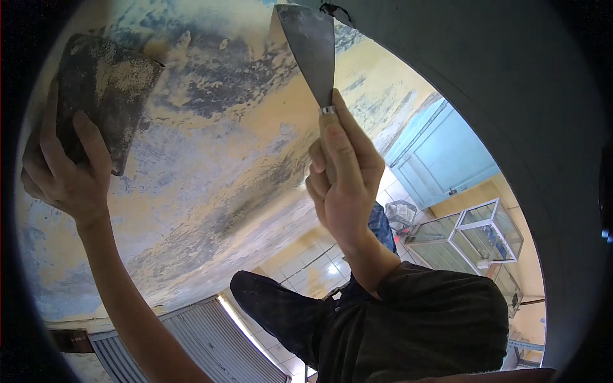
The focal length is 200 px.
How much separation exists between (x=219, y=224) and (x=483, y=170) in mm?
2177

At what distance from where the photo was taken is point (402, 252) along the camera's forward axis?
101.93 inches

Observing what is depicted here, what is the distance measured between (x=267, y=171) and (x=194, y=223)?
0.209 m

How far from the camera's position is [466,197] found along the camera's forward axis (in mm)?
1773

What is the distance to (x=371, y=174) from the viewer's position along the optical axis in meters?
0.189

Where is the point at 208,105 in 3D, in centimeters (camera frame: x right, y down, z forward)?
(-12.1, -9.8, 18.4)

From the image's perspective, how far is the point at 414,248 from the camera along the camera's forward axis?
238.1 cm

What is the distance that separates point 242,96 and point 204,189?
0.187 meters

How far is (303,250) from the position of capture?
2313 mm

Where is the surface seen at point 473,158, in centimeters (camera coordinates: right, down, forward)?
(152.5, -32.5, 141.3)

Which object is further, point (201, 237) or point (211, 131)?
point (201, 237)

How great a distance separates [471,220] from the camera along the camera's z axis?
1366 mm

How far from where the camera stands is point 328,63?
172 mm

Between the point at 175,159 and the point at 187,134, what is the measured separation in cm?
4.2

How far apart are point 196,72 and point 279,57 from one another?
0.324 ft

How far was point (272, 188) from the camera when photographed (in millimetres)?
536

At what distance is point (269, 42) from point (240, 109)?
9.7cm

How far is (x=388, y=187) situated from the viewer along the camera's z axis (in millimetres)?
2754

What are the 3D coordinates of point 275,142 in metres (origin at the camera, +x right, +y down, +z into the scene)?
(-0.072, -0.091, 0.349)
